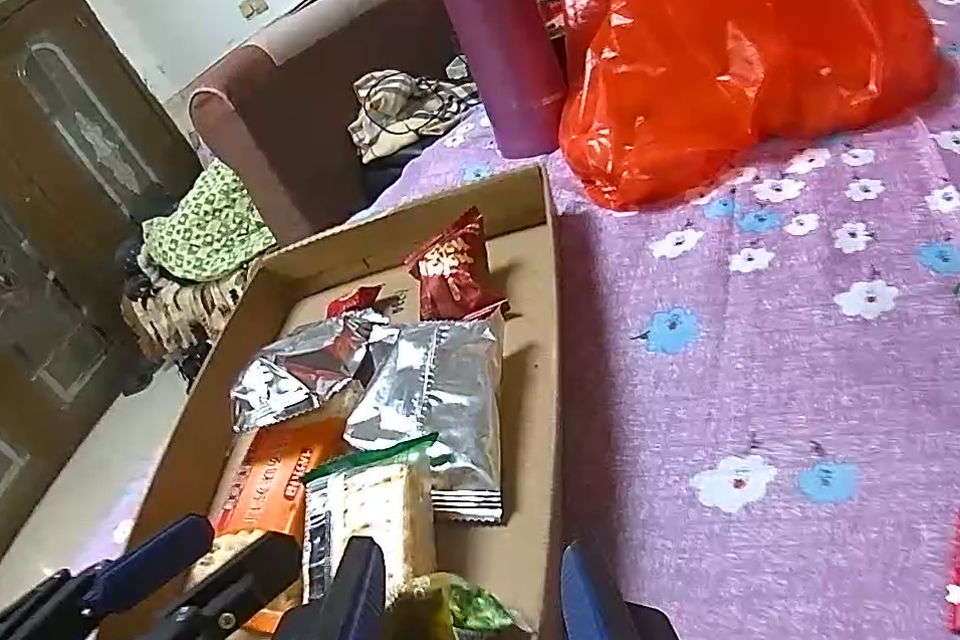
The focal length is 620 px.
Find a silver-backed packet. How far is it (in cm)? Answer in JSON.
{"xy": [436, 382], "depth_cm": 25.2}
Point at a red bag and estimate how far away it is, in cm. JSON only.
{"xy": [731, 10], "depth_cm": 25.2}
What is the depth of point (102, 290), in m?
2.77
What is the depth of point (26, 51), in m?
2.17
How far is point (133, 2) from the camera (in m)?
2.33
